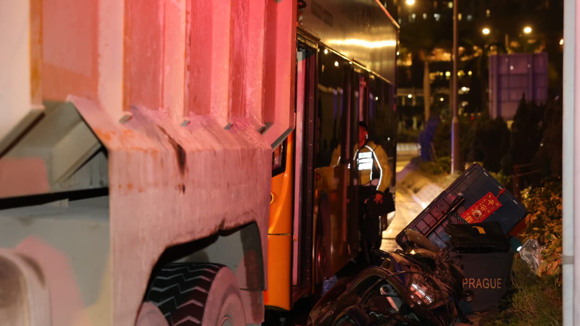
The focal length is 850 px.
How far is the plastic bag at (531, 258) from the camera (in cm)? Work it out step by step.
Opposite edges: (523, 243), (540, 263)
True size ~ 26.2 cm
Size in the image = sqrt((540 - 523)**2 + (263 - 243)**2) = 26 px
Distance = focal length * true size / size in the image = 850 * 26.2 / 26 = 856.5 cm
